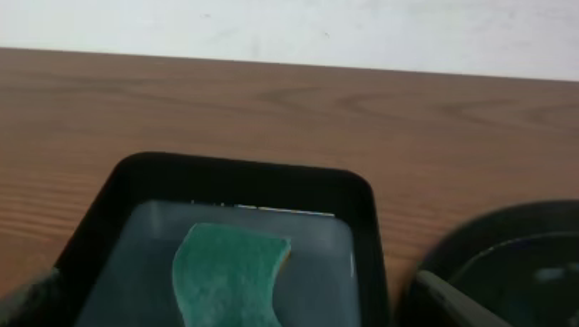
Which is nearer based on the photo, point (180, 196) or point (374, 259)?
point (374, 259)

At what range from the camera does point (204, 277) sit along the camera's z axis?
0.892 ft

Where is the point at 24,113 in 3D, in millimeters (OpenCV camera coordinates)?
(-284, -53, 465)

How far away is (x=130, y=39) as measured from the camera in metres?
0.590

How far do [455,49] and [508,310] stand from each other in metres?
0.374

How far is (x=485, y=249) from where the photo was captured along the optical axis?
34.5 centimetres

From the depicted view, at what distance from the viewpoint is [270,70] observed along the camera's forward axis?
1.927 ft

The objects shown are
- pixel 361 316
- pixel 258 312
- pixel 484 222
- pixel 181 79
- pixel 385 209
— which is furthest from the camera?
pixel 181 79

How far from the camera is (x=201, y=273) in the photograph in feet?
0.897

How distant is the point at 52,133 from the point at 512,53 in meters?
0.543

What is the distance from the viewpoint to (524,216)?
0.364m

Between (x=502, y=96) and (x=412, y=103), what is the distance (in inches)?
4.42

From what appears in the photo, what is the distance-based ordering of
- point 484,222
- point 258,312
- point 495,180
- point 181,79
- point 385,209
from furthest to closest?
point 181,79 → point 495,180 → point 385,209 → point 484,222 → point 258,312

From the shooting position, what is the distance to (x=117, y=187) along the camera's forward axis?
32.6 cm

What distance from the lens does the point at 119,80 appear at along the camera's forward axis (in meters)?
0.541

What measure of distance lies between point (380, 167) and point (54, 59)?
44.7 cm

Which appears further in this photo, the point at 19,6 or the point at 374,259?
the point at 19,6

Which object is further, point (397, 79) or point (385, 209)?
point (397, 79)

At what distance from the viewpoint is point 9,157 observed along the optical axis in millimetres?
400

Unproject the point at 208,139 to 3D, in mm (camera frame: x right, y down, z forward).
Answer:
(-79, -24, 447)

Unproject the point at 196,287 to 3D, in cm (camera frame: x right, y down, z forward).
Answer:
(-5.4, 7.1, 26.7)

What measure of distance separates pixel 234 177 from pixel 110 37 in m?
0.355

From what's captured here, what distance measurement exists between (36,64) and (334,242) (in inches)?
18.13
